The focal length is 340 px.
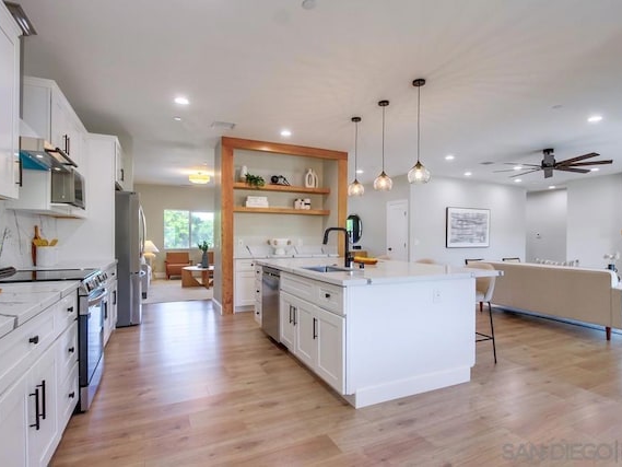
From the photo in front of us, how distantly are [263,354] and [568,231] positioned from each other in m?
8.55

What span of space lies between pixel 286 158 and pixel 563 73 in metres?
4.05

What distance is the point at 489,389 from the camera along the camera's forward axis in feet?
8.70

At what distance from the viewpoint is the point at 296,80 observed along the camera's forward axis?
11.1 ft

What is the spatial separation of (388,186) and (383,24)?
6.56ft

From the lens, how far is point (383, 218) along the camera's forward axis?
924 centimetres

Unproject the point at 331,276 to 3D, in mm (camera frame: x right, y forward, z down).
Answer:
(156, 2514, 314)

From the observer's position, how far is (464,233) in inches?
343

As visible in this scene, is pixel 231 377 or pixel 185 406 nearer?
pixel 185 406

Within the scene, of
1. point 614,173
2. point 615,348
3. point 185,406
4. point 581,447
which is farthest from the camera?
point 614,173

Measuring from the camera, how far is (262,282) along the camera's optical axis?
13.2 ft

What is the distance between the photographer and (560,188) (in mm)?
10035

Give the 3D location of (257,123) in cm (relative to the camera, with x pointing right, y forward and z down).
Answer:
(-72, 464, -150)

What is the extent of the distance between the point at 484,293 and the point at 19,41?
4.19 m

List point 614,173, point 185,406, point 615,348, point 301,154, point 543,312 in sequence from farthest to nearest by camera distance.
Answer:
point 614,173 > point 301,154 > point 543,312 > point 615,348 > point 185,406

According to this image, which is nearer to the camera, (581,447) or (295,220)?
(581,447)

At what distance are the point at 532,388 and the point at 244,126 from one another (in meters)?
4.38

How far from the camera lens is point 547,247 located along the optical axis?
34.0ft

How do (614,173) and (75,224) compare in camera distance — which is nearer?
(75,224)

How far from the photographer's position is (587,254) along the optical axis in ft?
26.2

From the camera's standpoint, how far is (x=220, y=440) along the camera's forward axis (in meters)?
2.04

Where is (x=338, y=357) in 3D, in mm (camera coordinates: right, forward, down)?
(195, 2400, 870)

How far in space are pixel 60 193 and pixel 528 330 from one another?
5359 mm
